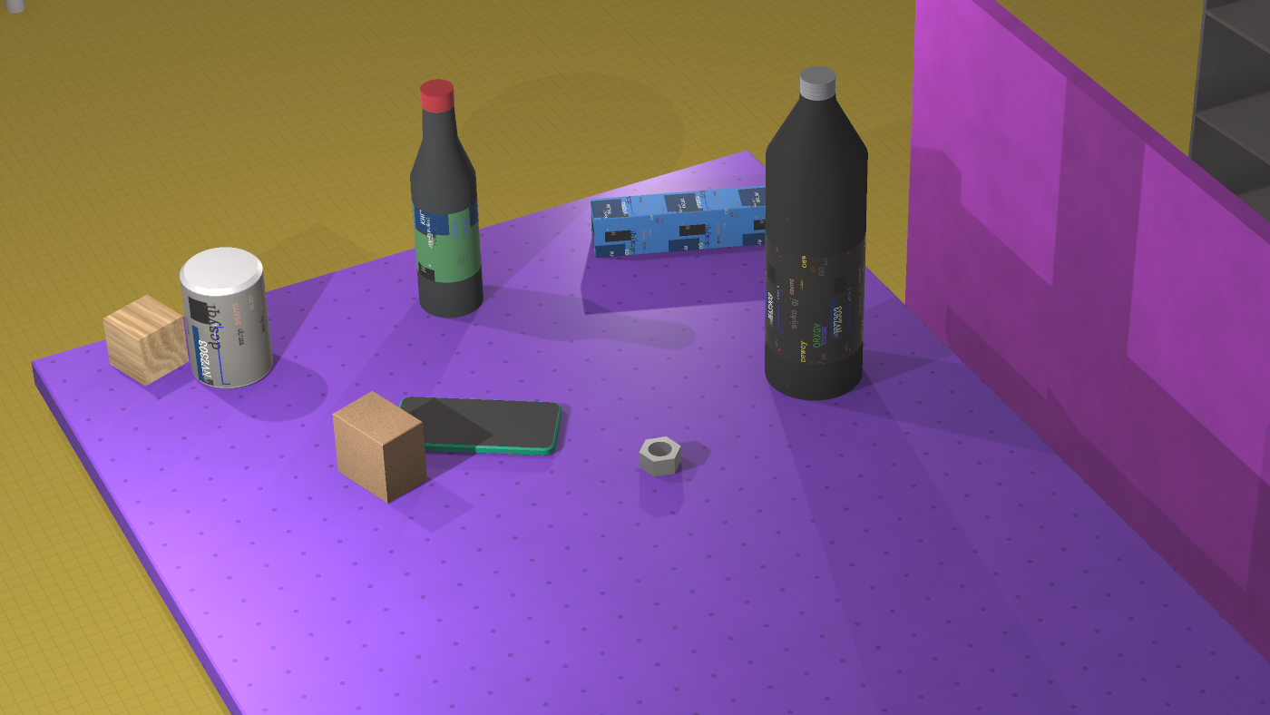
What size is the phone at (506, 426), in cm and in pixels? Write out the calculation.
Real span ≈ 12.0 cm
Edge pixels: (423, 423), (558, 429)
Span in the image = √((558 − 423)² + (429 − 423)²) = 135 px
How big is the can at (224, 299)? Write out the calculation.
Real span ≈ 12.7 cm
Edge pixels: (218, 247), (235, 388)
Span in the image = √((235 − 218)² + (388 − 247)²) = 142 px
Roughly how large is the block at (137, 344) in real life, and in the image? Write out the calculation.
Real span ≈ 7.8 cm
Edge pixels: (110, 359), (182, 320)
Span in the image = √((182 − 110)² + (359 − 320)²) = 82 px
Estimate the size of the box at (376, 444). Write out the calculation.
Real span ≈ 9.7 cm
Edge pixels: (333, 416), (426, 476)
Span in the image = √((426 − 333)² + (476 − 416)²) = 111 px
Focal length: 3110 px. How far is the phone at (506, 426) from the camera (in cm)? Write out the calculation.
Distance from the camera = focal length × real span ÷ span in the image = 3110 × 12.0 ÷ 135 = 276.4 cm
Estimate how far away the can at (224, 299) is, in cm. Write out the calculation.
Distance from the camera = focal length × real span ÷ span in the image = 3110 × 12.7 ÷ 142 = 278.1 cm
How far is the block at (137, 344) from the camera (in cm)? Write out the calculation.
Distance from the camera = focal length × real span ÷ span in the image = 3110 × 7.8 ÷ 82 = 295.8 cm
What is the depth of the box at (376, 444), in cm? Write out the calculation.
Distance from the camera = focal length × real span ÷ span in the image = 3110 × 9.7 ÷ 111 = 271.8 cm
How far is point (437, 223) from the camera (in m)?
2.83
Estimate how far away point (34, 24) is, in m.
4.57
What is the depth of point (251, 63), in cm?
446.5
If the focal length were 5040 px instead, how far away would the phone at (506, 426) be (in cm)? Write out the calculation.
Distance from the camera = focal length × real span ÷ span in the image = 5040 × 12.0 ÷ 135 = 448.0 cm
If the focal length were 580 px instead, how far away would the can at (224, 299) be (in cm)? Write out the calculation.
Distance from the camera = focal length × real span ÷ span in the image = 580 × 12.7 ÷ 142 = 51.9 cm
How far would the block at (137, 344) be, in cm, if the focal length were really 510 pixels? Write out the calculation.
Distance from the camera = focal length × real span ÷ span in the image = 510 × 7.8 ÷ 82 = 48.5 cm
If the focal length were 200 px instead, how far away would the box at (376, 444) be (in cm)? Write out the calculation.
Distance from the camera = focal length × real span ÷ span in the image = 200 × 9.7 ÷ 111 = 17.5 cm
